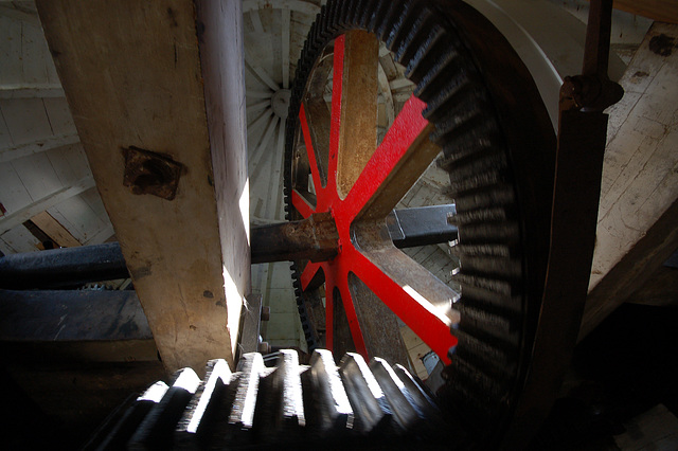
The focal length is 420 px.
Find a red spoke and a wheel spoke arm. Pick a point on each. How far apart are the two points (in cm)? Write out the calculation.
Red spoke: pixel (336, 110), depth ≈ 144.8 cm
Wheel spoke arm: pixel (356, 108), depth ≈ 140.0 cm
Difference in the image plane ≈ 6.7 cm
Depth difference = 144.8 − 140.0 = 4.8 cm
Straight-line distance = √(difference in the image plane² + depth difference²) = √(6.7² + 4.8²) = 8.2 cm
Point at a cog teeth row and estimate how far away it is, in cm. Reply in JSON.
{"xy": [278, 407], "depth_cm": 68.2}
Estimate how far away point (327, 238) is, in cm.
148.8
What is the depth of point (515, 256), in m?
0.663
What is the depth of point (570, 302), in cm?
57.5
